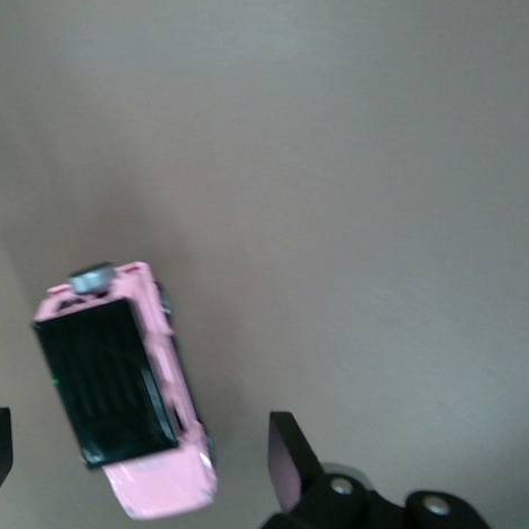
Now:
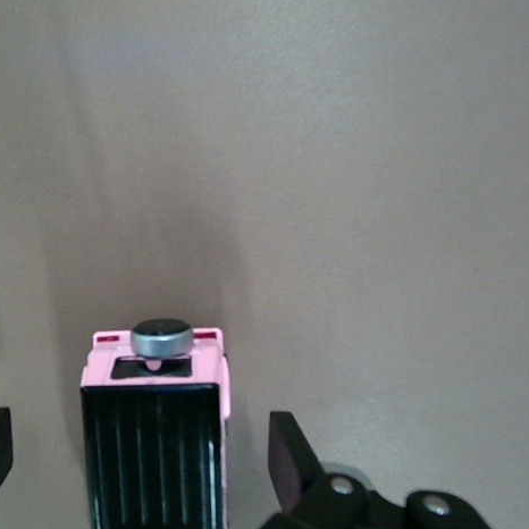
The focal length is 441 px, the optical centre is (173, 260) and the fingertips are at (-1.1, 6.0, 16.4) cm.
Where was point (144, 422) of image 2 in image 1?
[84, 338]
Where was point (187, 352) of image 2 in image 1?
[112, 282]
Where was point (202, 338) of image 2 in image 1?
[128, 272]
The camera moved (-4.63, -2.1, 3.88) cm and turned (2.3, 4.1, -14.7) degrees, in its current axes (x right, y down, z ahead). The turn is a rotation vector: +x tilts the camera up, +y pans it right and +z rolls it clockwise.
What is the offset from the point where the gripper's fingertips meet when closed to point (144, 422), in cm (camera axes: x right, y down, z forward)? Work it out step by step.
Same point in image 1: (84, 338)
Lens distortion: small
Without the rotation = (84, 338) rotated by (-2.3, -4.1, 14.7) degrees = (30, 328)
Shift in x = 30 - 144 = -114 px
Pixels from centre = 30 - 173 = -143 px
Depth = (focal length * move right - pixels from centre * move ahead) / shift = (441 * (-4.63) - (-143) * 3.88) / (-114) = (-2041.83 - (-554.84)) / (-114) = -1486.99 / (-114) = 13.0 cm
Right of the camera = (x - centre x) * depth / focal length = (144 - 173) * 13.0 / 441 = -0.9 cm
Down from the camera = (y - centre y) * depth / focal length = (422 - 260) * 13.0 / 441 = 4.8 cm
Offset = (right, down, depth) - fingertips = (-0.9, 4.8, 13.0) - (-1.1, 6.0, 16.4) = (0.2, -1.2, -3.4) cm
Between the fingers? maybe
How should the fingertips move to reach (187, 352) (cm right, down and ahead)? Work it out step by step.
Same point in image 1: (112, 282)
Lens distortion: small
Without the rotation = (112, 282) rotated by (-2.3, -4.1, 14.7) degrees = (74, 279)
Shift in x = 74 - 187 = -113 px
Pixels from centre = 74 - 173 = -99 px
Depth = (focal length * move right - pixels from centre * move ahead) / shift = (441 * (-4.63) - (-99) * 3.88) / (-113) = (-2041.83 - (-384.12)) / (-113) = -1657.71 / (-113) = 14.7 cm
Right of the camera = (x - centre x) * depth / focal length = (187 - 173) * 14.7 / 441 = 0.5 cm
Down from the camera = (y - centre y) * depth / focal length = (352 - 260) * 14.7 / 441 = 3.1 cm
Offset = (right, down, depth) - fingertips = (0.5, 3.1, 14.7) - (-1.1, 6.0, 16.4) = (1.6, -2.9, -1.7) cm
Between the fingers? no
